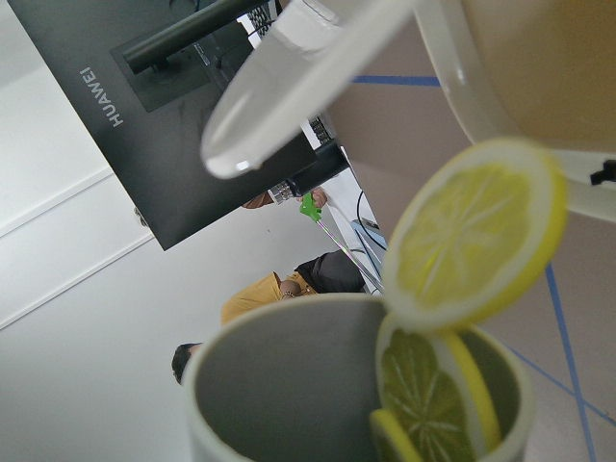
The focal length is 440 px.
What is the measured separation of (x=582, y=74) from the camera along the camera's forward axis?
191 millimetres

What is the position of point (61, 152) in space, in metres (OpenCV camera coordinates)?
(-1.291, -0.401, 2.314)

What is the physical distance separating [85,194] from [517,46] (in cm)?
258.0

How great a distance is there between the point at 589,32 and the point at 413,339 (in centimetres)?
16.2

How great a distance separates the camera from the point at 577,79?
0.190m

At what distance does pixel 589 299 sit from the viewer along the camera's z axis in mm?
405

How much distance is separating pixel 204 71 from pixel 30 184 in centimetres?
199.0

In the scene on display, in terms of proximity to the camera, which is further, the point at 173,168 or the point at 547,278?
the point at 173,168

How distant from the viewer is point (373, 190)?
2.451 ft

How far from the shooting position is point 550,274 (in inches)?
17.26

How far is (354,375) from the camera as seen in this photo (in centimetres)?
15.5

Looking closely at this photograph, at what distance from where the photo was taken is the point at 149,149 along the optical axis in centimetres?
74.0

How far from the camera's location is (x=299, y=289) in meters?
2.137

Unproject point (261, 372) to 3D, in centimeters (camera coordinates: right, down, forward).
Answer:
(-1.6, 4.6, 14.4)

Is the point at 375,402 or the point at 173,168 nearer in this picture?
the point at 375,402

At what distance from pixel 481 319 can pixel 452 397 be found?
0.87 inches

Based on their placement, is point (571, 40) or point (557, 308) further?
point (557, 308)

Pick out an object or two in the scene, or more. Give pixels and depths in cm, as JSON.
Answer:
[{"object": "lemon slice", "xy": [476, 236], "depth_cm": 12.9}]
